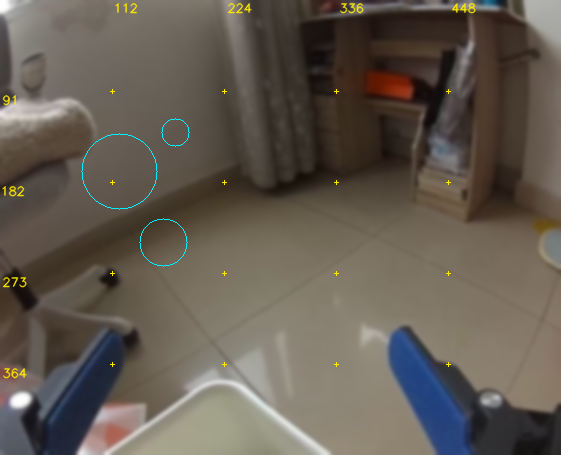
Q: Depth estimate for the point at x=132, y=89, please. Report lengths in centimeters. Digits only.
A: 110.6
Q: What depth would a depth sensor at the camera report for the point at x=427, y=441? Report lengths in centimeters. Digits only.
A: 46.3
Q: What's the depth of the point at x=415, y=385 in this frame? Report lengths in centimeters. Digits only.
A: 8.7
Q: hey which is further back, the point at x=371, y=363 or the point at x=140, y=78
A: point at x=140, y=78
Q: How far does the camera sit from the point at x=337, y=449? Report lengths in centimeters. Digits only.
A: 48.8
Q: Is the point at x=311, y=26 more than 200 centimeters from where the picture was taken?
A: Nope.
